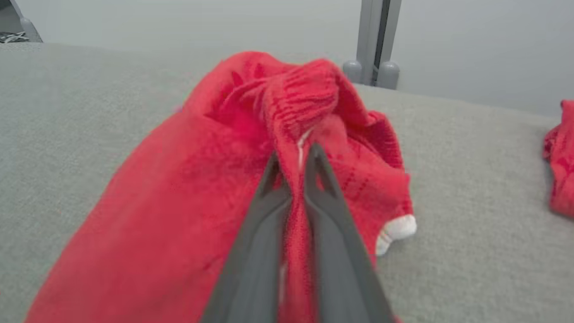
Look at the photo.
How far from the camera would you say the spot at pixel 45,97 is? 31.4 centimeters.
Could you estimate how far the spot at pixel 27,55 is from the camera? 41.1 centimeters.
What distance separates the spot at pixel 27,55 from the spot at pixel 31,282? 38.2 centimeters.
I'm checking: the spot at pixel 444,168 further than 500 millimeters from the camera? No.
